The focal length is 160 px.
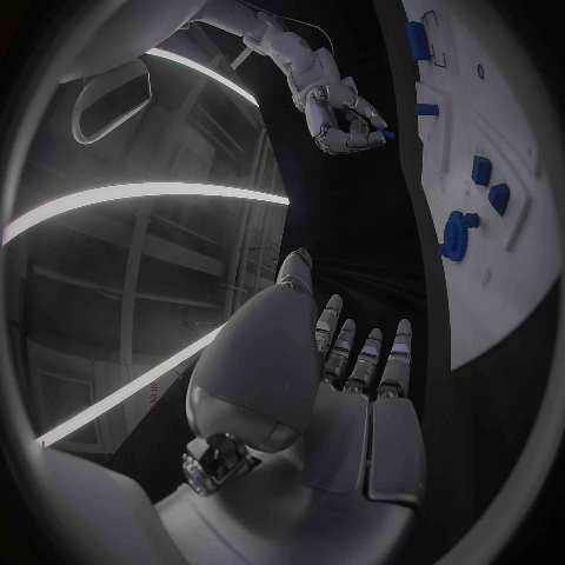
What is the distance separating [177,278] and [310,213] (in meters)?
1.879

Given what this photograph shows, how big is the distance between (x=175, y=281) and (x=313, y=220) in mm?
1917

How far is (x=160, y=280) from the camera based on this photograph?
5.783 feet

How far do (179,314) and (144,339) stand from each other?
0.617 m

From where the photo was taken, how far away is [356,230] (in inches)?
50.86

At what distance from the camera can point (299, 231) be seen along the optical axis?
1757 mm

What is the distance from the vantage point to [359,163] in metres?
1.034

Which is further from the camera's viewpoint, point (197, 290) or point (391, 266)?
point (197, 290)

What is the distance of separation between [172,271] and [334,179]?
216.0 cm

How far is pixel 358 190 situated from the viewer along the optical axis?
1.190m

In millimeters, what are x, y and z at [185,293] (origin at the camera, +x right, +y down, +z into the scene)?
(-1434, 118, 2046)

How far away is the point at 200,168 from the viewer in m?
2.033

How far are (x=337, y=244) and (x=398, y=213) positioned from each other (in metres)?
0.570

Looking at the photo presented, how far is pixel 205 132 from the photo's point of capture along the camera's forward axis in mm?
1935

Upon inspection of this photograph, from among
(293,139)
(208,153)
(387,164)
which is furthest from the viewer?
(208,153)

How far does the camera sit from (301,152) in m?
1.277

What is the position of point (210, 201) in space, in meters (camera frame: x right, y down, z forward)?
(-1.114, -0.976, 2.119)

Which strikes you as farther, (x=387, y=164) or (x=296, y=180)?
(x=296, y=180)

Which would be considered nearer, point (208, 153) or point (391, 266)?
point (391, 266)

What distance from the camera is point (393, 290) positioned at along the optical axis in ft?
2.856

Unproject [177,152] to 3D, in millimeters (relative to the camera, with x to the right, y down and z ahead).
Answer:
(-1566, -1528, 1714)

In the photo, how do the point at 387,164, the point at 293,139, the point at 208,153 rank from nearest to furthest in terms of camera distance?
the point at 387,164 < the point at 293,139 < the point at 208,153

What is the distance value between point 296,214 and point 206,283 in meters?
1.533
